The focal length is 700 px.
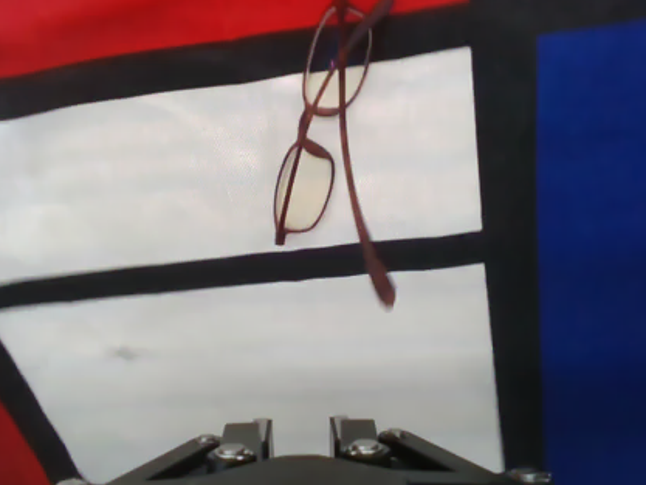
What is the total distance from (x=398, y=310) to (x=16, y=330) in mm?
236

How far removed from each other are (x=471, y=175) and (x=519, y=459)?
217mm

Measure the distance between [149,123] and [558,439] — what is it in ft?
1.017

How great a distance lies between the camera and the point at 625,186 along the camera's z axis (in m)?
0.330

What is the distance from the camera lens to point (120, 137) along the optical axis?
341 mm

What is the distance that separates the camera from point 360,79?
0.310 m

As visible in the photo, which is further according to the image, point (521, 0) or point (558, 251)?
point (558, 251)

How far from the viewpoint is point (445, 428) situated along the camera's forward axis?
0.445 meters

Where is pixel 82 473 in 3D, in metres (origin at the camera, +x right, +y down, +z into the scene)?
(-0.176, 0.169, 0.514)

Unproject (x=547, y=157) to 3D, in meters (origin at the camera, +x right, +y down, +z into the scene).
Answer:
(0.103, -0.039, 0.324)

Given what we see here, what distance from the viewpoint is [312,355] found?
41.8 centimetres

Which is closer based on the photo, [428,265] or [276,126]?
[276,126]

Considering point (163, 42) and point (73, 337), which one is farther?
point (73, 337)

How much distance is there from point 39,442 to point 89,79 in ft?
0.962

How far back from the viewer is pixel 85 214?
1.220 feet

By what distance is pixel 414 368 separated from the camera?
416 mm

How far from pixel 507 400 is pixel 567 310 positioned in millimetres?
77

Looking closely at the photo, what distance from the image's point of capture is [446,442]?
0.453m

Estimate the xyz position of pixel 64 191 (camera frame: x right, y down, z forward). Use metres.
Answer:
(-0.135, -0.027, 0.364)

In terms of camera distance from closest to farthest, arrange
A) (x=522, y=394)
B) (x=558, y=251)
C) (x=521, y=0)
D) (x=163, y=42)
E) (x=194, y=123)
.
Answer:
(x=521, y=0), (x=163, y=42), (x=194, y=123), (x=558, y=251), (x=522, y=394)

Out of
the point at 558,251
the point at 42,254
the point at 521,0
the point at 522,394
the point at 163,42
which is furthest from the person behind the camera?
the point at 522,394

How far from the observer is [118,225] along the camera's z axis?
0.374m
